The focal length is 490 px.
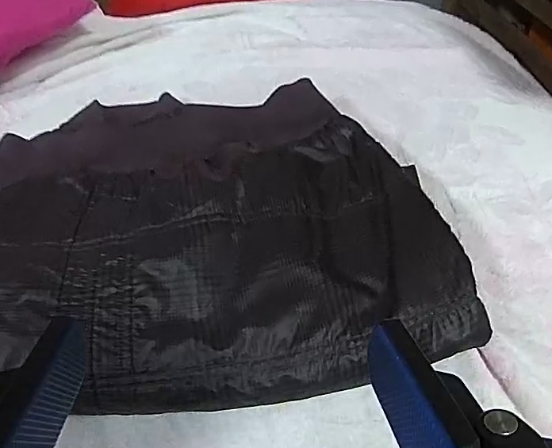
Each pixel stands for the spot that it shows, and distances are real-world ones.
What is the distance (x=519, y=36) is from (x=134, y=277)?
1.025 meters

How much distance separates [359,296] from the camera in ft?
1.049

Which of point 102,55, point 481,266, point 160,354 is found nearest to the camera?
point 160,354

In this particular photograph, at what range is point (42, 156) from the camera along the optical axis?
17.31 inches

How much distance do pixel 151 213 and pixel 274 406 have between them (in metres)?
0.164

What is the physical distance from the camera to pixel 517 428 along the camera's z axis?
3.04 inches

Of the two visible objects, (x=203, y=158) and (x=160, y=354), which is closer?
(x=160, y=354)

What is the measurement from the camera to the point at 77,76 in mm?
633

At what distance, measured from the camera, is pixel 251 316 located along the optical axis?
30.9 cm

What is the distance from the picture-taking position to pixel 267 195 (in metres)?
0.372

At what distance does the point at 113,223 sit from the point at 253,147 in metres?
0.142

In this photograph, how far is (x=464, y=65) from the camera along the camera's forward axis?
25.52 inches

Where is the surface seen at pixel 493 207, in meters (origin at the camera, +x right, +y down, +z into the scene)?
(0.217, -0.014, 0.451)

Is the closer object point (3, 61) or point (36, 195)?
point (36, 195)

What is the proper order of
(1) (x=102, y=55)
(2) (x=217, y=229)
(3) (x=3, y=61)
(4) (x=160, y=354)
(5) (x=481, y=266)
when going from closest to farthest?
(4) (x=160, y=354), (2) (x=217, y=229), (5) (x=481, y=266), (3) (x=3, y=61), (1) (x=102, y=55)

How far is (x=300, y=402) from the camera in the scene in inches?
12.62

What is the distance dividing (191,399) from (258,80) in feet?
1.421

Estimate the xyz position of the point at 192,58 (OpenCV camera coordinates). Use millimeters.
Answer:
(-116, -234, 656)

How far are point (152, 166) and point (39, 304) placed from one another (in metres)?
0.169

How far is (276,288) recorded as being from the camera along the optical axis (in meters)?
0.321

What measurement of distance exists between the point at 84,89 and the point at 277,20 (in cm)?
33.7

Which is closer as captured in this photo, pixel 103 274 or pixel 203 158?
pixel 103 274

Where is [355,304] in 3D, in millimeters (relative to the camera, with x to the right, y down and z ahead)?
(53, 53, 316)
